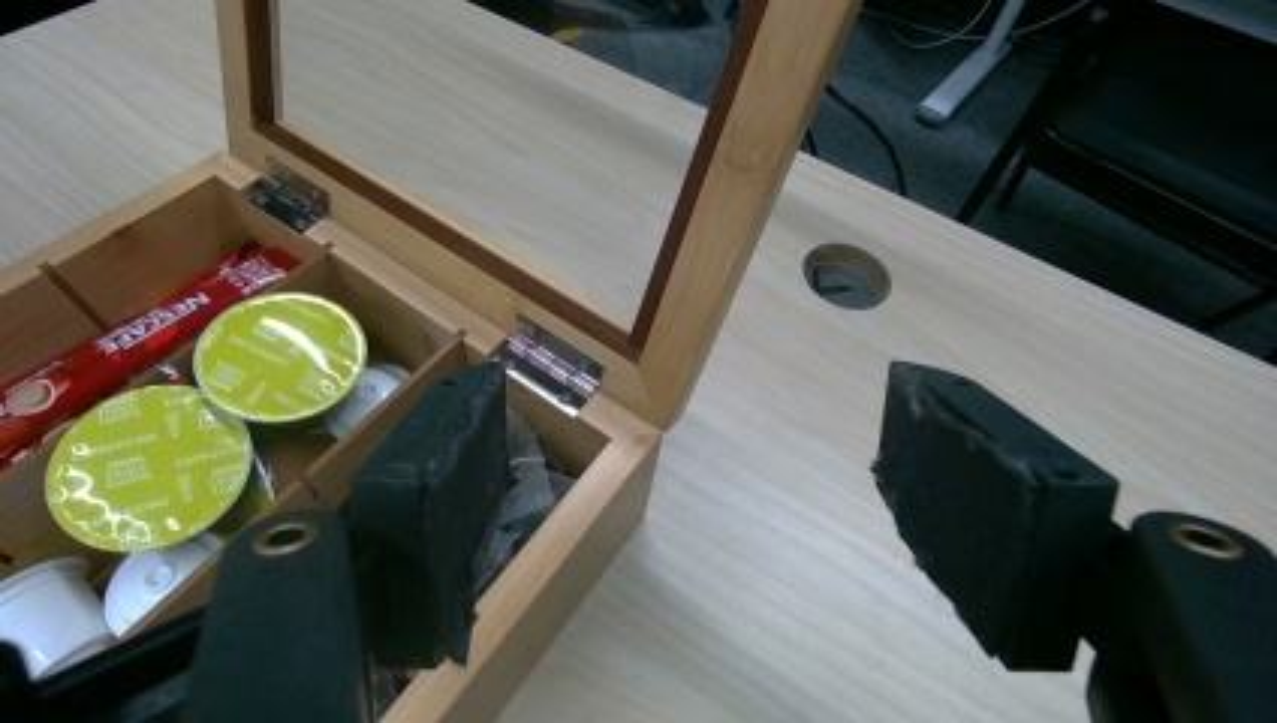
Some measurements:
Sanity check: how long is the metal hinge located at 546,363 really?
3.7 cm
I'm wondering whether the metal hinge located at 546,363 is less wide than 4 cm.
Yes
depth of the metal hinge located at 546,363
23.0 cm
